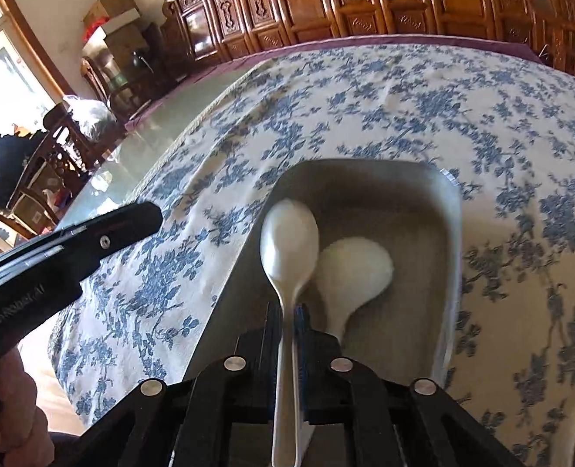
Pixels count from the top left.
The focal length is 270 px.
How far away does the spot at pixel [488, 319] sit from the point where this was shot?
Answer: 13.0 cm.
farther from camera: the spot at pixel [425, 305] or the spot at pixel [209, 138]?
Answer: The spot at pixel [209, 138].
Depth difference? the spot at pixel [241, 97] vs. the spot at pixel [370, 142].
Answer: 20.7 cm.
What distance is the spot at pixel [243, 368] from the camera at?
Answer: 7.5 cm.
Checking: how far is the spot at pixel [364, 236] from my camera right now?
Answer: 19.7 cm.
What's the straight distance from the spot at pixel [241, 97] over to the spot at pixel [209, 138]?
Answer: 13.6 cm.
